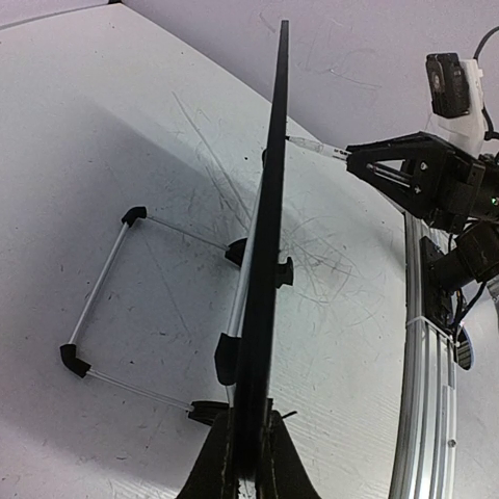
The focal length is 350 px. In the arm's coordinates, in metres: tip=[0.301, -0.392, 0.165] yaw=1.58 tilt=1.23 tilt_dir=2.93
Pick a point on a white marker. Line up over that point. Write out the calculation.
White marker: pixel (330, 151)
Spot straight below the gripper: (129, 457)
Error right in the picture ≈ 0.086 m
Error up in the picture ≈ 0.223 m
Picture right, in the arm's axes = (cos(yaw), sin(yaw)) = (cos(1.58), sin(1.58)) = (-0.009, 1.000)
Picture up, in the arm's axes = (-sin(yaw), cos(yaw)) = (-1.000, -0.009)
Move = error right · picture right + error up · picture up = 0.086 · (-0.009, 1.000) + 0.223 · (-1.000, -0.009) = (-0.224, 0.084) m
Goal = tip + move = (0.301, -0.392) + (-0.224, 0.084) = (0.077, -0.308) m
Distance to move = √((-0.224)² + 0.084²) = 0.239 m
Lined up before the move (within 0.02 m)? 0.239 ≥ 0.02, so no
